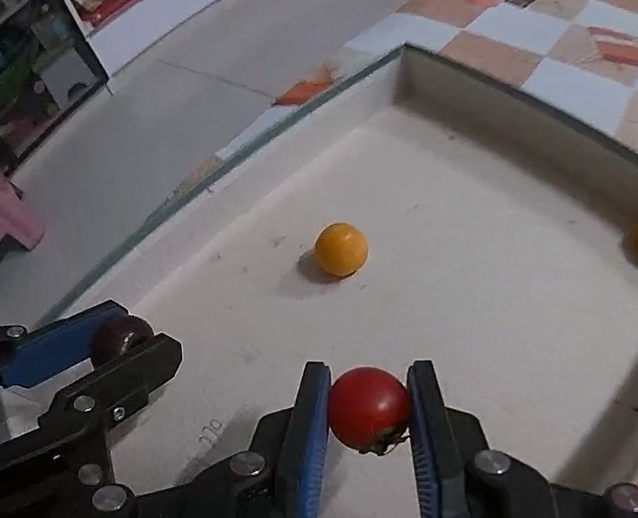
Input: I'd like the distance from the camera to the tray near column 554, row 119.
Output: 0.190 m
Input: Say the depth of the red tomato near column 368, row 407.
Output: 0.108 m
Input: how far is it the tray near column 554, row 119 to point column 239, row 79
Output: 1.304 m
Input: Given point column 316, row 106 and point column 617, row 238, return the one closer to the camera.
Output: Point column 617, row 238
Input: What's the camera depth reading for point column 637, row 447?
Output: 0.113 m
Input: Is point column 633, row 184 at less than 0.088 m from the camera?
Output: No
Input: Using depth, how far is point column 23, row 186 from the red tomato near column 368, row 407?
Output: 1.666 m
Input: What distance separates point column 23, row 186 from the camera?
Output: 1.356 m
